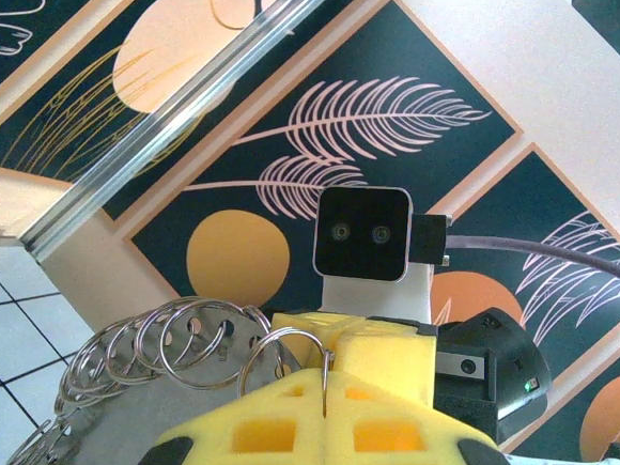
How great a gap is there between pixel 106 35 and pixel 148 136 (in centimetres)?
22.4

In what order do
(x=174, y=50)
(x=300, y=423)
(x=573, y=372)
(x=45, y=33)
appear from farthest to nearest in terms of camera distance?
(x=573, y=372) > (x=174, y=50) > (x=45, y=33) > (x=300, y=423)

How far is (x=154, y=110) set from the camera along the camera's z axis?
70.0 centimetres

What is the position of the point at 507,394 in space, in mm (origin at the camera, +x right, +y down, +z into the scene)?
(106, 88, 224)

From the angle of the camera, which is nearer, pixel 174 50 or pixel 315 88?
pixel 174 50

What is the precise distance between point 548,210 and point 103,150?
0.738m

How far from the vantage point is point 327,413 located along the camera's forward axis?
0.071m

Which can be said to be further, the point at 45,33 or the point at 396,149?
the point at 396,149

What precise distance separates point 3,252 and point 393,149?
0.620 metres

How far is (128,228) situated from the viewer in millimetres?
739

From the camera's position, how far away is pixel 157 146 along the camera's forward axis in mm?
726

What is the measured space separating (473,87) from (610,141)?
243 mm

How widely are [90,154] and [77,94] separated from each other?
0.482 ft

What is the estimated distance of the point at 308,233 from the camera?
2.364 ft

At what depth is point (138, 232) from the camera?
2.421ft

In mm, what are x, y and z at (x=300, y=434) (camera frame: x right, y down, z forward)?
(-1, 32, 66)

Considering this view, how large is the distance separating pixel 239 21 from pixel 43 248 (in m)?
0.506

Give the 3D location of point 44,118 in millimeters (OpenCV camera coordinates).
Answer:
(-334, -144, 534)

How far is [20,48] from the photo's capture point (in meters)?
0.432

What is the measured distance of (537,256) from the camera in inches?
27.36

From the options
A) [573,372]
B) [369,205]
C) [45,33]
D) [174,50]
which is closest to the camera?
[369,205]

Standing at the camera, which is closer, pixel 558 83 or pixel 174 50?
pixel 174 50

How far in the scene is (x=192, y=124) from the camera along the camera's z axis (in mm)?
733
